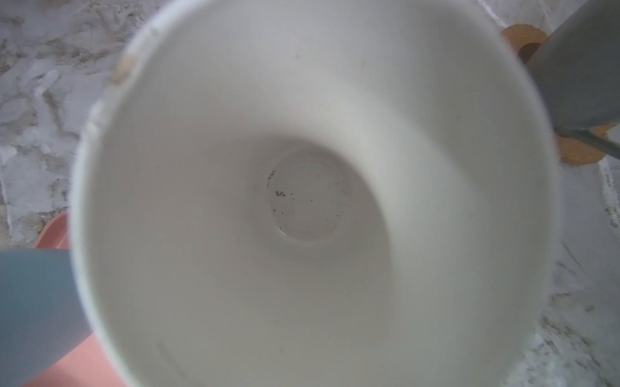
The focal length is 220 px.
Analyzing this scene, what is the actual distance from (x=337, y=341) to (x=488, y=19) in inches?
11.16

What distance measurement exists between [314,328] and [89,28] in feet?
1.07

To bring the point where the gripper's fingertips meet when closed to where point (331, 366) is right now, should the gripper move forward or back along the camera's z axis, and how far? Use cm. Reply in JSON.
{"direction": "back", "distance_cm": 3.2}

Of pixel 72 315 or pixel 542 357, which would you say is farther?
pixel 542 357

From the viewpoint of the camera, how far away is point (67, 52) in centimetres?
21.6

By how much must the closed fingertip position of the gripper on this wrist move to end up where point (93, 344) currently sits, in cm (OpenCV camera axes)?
(-18.1, 7.3, 9.2)

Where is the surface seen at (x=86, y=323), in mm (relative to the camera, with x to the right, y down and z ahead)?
(-158, 90, 157)

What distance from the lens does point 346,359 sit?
5.6 cm

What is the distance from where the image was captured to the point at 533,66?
6.45 inches

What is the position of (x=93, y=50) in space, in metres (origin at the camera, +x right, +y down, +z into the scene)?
(-0.210, -0.131, 0.215)

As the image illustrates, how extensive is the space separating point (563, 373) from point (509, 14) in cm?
29.0

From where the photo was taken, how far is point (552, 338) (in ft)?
0.57

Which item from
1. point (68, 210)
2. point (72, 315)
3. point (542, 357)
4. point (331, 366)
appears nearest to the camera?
point (331, 366)

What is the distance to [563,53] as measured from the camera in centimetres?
14.0

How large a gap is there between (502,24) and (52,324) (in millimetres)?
404

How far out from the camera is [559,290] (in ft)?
0.58

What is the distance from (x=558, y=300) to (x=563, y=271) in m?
0.02

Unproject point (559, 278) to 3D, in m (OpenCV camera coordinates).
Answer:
(0.209, 0.066, 0.178)

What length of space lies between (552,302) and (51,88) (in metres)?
0.49

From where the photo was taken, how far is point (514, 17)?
0.655 ft

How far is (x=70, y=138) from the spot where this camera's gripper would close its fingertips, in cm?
26.9

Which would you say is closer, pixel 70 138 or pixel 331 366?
pixel 331 366

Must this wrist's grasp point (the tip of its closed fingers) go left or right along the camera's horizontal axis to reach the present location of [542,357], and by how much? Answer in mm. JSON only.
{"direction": "right", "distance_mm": 191}

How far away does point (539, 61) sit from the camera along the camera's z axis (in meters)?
0.16

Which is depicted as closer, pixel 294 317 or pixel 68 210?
pixel 294 317

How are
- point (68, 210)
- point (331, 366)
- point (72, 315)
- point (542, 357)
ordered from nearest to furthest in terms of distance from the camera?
point (331, 366) → point (72, 315) → point (542, 357) → point (68, 210)

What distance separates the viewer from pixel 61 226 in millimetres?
190
